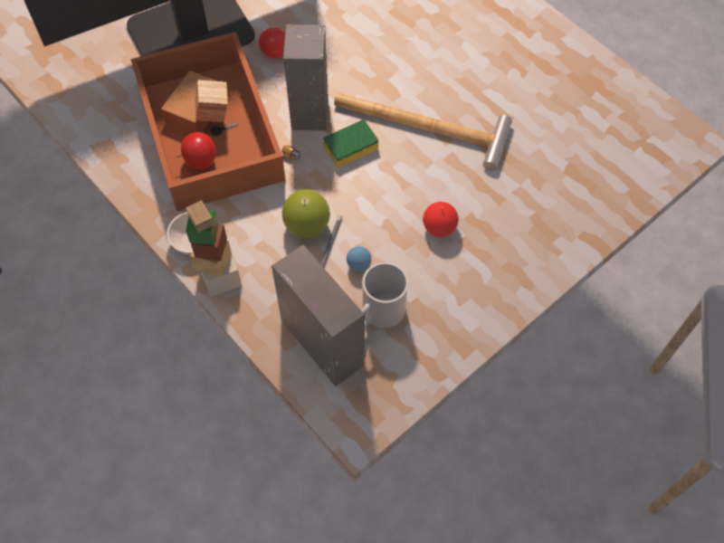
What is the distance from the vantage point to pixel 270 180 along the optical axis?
5.200 feet

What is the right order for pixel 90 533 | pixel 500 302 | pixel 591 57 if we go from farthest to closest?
pixel 90 533, pixel 591 57, pixel 500 302

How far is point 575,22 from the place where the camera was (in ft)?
9.927

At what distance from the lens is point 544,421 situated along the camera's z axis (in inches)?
92.74

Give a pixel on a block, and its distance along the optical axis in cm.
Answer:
(211, 100), 157.3 cm

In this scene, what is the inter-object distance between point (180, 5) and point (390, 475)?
1.260 m

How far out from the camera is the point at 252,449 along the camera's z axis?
2.317 m

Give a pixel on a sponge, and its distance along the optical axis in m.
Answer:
(350, 143), 1.606 m

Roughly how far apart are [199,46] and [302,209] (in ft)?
1.350

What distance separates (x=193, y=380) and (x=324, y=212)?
41.88 inches

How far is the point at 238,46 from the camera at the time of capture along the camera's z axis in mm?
1653

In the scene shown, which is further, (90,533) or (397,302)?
(90,533)

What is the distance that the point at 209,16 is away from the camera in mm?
1775

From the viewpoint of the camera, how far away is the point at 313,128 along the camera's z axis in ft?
5.413

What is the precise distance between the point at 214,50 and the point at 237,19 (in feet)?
0.427

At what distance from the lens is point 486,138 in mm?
1618

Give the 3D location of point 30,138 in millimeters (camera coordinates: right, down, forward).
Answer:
(-1034, -416, 2788)

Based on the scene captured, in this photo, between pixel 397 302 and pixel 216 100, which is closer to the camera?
pixel 397 302

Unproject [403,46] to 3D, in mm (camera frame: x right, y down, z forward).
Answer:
(81, -441, 1753)
